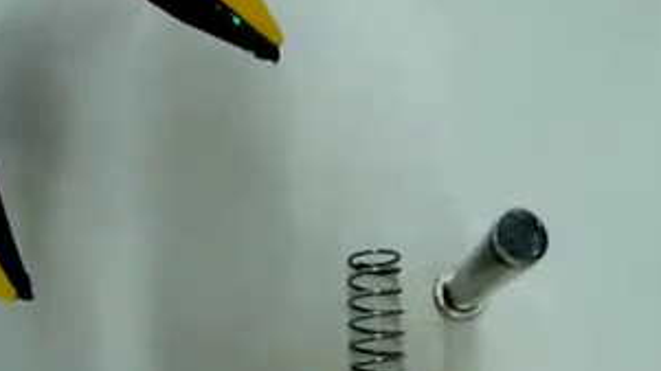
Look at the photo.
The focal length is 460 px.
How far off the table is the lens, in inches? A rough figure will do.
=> 5 inches
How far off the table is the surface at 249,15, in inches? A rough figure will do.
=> 2 inches
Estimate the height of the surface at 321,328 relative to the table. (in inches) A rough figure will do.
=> 0 inches
